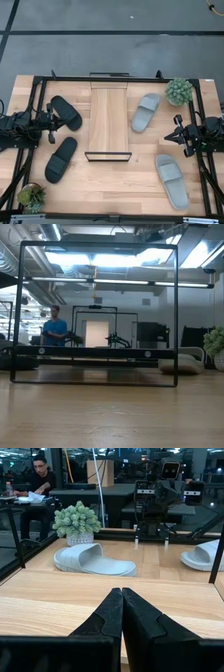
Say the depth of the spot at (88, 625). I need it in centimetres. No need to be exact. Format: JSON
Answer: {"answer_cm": 6}
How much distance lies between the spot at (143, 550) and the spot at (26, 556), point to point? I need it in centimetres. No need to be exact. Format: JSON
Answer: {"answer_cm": 38}
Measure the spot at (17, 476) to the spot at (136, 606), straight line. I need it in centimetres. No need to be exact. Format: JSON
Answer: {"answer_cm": 386}
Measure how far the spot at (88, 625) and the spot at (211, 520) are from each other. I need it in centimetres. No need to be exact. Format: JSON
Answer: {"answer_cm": 74}
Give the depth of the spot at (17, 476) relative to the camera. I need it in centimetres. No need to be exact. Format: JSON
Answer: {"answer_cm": 330}
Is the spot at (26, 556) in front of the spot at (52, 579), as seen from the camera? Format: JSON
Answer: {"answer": false}
